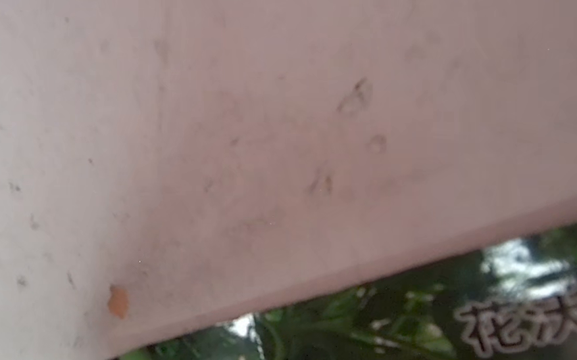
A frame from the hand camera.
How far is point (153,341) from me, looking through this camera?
0.10 m
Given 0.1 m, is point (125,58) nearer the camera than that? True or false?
true
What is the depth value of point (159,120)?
0.09 m
